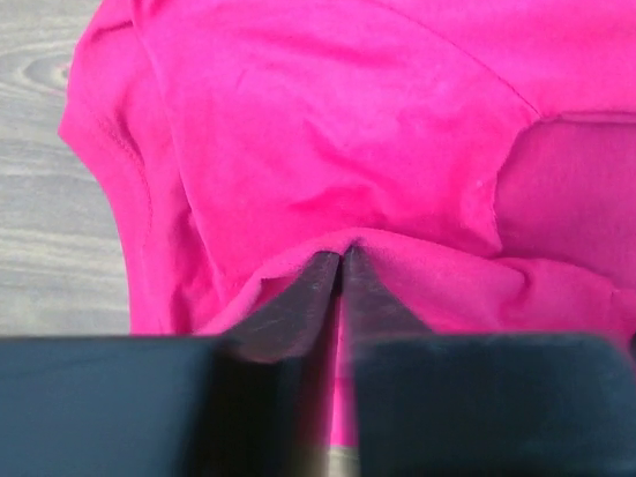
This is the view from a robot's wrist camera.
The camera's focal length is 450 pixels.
Is the gripper going to be short of the pink cloth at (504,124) even after moving 0.05 metres in the direction it points? -> Yes.
Which side of the fingers is the pink cloth on, and how far over, in m? -> right 0.072
